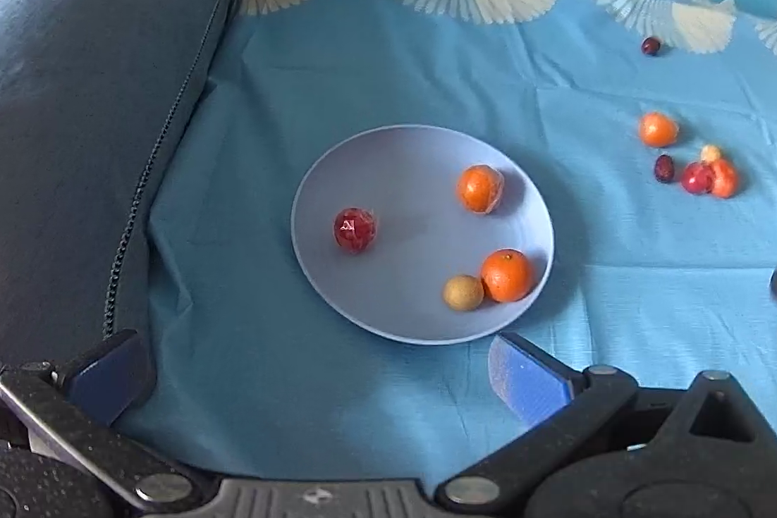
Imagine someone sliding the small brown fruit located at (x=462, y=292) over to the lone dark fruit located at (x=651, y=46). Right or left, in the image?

right

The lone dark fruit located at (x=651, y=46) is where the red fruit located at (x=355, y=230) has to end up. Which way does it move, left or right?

right

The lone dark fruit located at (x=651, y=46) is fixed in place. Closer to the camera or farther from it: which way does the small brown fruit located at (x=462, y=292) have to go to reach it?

farther

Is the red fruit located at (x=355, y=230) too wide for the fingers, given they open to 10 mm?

yes

